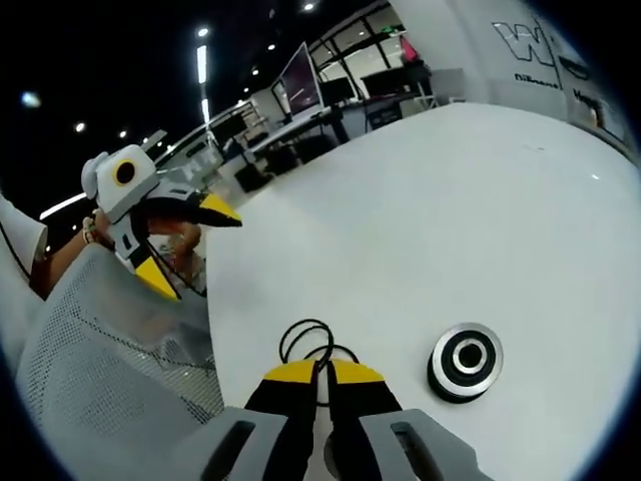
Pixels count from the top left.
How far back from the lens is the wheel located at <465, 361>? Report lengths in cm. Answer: Estimated at 8.0 cm.
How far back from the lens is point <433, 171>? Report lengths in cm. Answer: Estimated at 25.9 cm.
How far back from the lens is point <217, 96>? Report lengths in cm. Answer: Estimated at 327.2 cm.
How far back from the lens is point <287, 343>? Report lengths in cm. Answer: Estimated at 15.6 cm.
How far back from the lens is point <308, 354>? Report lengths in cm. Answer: Estimated at 14.0 cm.
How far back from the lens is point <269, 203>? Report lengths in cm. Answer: Estimated at 40.4 cm.
